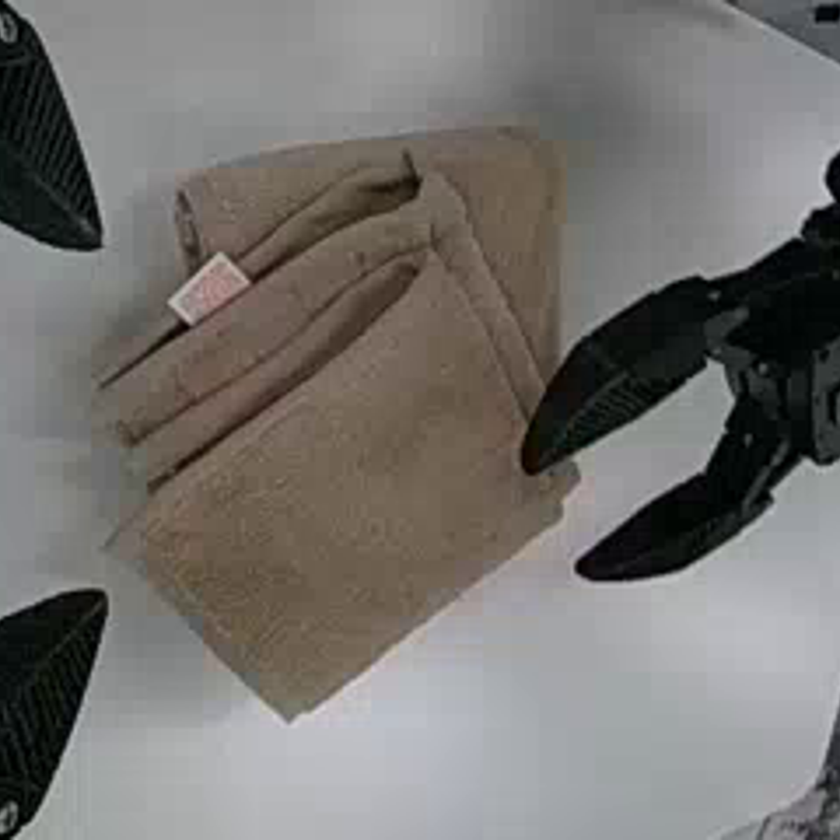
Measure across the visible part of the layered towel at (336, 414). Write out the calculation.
True size ≈ 22.3 cm
Endpoints: (320, 145), (352, 676)
Apparent size = √((352 - 320)² + (676 - 145)²) = 532 px
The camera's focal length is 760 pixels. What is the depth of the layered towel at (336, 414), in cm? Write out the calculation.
Distance from the camera = focal length × true size / apparent size = 760 × 22.3 / 532 = 31.9 cm
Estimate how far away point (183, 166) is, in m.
0.288
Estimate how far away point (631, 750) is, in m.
0.534
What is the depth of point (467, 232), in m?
0.321
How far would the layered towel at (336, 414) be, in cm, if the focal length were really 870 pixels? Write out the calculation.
Distance from the camera = focal length × true size / apparent size = 870 × 22.3 / 532 = 36.5 cm
